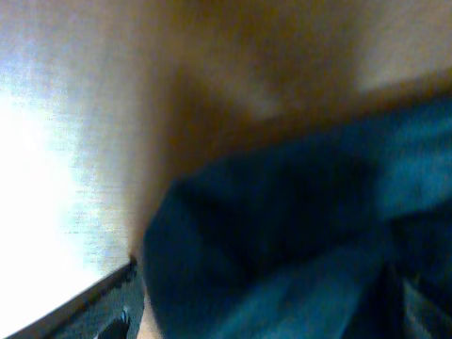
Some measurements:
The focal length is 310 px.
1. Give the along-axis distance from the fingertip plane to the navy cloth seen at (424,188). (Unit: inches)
0.5 in
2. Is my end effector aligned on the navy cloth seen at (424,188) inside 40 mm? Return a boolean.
False
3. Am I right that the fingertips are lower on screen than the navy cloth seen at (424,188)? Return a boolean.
True
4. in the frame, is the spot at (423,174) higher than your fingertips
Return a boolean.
True
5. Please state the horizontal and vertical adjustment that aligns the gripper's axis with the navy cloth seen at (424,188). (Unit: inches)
Right 2.0 in, up 1.0 in
